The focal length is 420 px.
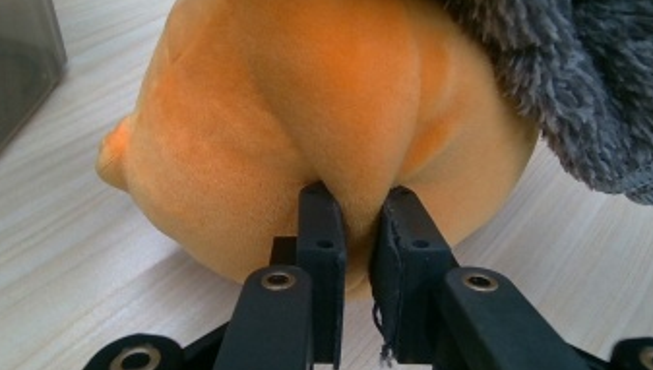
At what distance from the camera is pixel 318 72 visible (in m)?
0.098

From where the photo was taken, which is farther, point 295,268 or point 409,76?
point 409,76

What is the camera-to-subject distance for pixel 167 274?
0.165 metres

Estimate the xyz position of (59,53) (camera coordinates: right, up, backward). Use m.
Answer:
(-0.134, 0.066, -0.208)

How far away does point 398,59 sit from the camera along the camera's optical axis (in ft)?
0.332

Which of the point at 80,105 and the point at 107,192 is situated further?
the point at 80,105

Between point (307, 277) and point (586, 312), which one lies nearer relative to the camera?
point (307, 277)

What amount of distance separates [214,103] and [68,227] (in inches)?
4.08

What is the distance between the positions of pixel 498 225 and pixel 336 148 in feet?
0.488

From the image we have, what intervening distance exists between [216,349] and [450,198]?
0.255 feet

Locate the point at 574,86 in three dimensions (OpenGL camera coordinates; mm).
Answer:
(62, 25, -107)

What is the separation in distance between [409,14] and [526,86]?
1.26 inches

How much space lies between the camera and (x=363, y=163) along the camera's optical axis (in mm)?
89

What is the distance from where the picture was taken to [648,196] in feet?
0.377

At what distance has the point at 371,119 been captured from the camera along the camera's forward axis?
9.7cm

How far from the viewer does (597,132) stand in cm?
11.1

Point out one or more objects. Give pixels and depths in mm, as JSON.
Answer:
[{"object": "orange plush", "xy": [314, 109], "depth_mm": 95}]

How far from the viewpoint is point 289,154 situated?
3.71 inches
